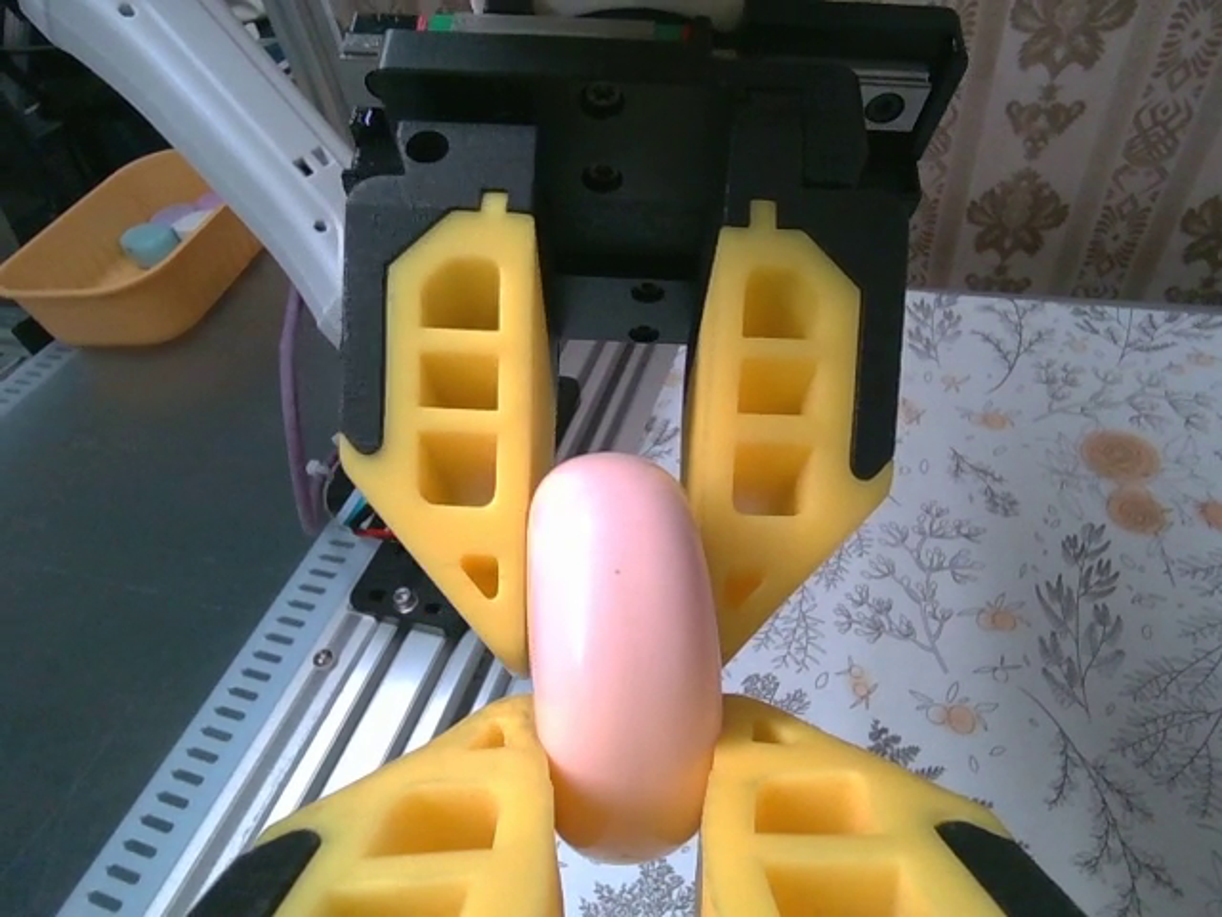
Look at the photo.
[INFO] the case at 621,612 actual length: 4.5 cm.
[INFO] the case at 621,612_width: 2.1 cm.
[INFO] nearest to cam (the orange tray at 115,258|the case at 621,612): The case.
